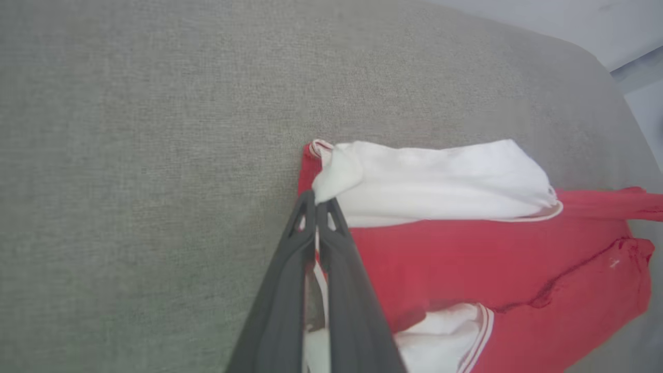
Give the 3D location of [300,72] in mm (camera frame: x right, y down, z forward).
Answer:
(-25, -91, 217)

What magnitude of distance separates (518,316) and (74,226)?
32.6 centimetres

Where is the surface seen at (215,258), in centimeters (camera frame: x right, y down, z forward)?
(-7.1, 4.9, 15.7)

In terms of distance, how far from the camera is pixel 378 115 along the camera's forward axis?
0.743ft

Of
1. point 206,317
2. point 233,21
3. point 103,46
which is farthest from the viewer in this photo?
point 233,21

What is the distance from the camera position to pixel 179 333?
141 mm

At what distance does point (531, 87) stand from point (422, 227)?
0.270 meters

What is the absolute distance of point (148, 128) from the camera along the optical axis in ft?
0.548

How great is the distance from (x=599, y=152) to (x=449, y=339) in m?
0.366

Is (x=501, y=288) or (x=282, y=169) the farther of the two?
(x=501, y=288)

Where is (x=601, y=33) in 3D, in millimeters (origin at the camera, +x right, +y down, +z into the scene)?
(731, -394, 634)

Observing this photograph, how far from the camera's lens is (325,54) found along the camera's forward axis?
0.232m

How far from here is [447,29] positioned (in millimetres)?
313

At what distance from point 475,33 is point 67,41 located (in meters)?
0.424

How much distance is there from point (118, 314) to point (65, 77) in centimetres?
15.8

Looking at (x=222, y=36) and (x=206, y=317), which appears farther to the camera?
(x=222, y=36)

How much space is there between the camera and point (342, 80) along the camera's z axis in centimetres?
22.7

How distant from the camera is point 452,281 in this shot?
0.675 ft

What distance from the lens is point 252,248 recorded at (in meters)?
0.165

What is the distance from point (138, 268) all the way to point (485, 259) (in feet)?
0.857

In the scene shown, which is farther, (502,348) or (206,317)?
(502,348)

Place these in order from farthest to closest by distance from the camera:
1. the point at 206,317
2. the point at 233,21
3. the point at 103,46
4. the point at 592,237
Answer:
the point at 592,237 → the point at 233,21 → the point at 103,46 → the point at 206,317

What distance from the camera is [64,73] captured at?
163 millimetres
